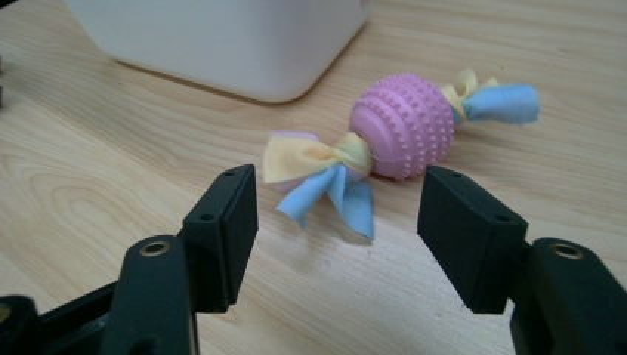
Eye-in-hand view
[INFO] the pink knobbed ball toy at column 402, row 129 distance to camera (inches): 6
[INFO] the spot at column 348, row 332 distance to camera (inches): 6
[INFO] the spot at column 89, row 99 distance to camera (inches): 12
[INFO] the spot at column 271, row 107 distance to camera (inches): 10
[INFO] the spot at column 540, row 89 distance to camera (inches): 9
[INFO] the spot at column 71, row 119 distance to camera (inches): 11
